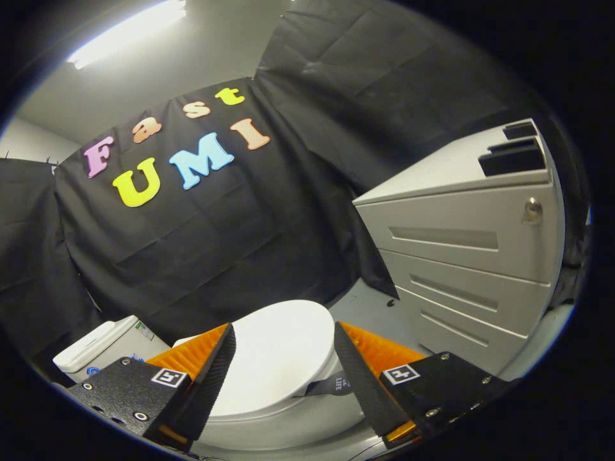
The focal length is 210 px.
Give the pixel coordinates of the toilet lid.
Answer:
(275, 358)

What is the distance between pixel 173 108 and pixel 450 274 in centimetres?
187.5

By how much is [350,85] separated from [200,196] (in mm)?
1059

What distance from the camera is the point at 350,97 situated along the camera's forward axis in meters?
0.821

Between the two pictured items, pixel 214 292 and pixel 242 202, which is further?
pixel 242 202

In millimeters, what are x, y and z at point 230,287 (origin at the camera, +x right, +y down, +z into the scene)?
(-401, 345, 1010)

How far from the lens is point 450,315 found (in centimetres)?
28.1

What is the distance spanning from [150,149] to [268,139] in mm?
815

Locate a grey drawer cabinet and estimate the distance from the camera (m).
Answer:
(467, 256), 0.208 m

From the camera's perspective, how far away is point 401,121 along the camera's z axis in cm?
71.0

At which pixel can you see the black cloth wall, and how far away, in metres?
(230,237), 1.071 metres

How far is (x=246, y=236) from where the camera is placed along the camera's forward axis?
109.5 cm

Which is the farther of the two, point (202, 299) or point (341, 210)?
point (341, 210)

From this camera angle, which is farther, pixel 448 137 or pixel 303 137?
pixel 303 137

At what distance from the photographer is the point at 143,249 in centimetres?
88.8

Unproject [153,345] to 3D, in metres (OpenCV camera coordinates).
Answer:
(-0.388, 0.338, 0.349)

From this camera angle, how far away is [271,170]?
3.938ft

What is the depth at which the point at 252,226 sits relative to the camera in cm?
111.5

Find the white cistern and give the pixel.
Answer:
(105,352)

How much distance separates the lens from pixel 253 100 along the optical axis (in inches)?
50.51

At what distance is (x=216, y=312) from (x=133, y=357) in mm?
728

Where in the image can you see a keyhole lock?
(532,210)
